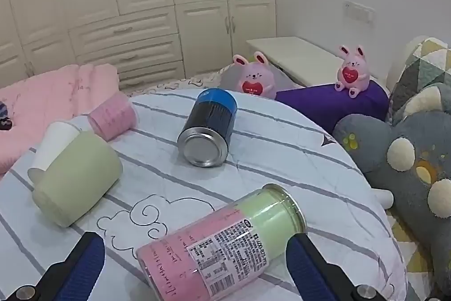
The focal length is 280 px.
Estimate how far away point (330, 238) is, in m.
0.245
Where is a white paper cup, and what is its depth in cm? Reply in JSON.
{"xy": [61, 134], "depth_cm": 35.7}
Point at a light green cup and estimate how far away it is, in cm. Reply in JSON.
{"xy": [88, 168], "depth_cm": 29.9}
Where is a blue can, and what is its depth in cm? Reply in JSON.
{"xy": [204, 138], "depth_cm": 32.7}
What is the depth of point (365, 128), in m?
0.676
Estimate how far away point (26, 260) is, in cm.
26.1
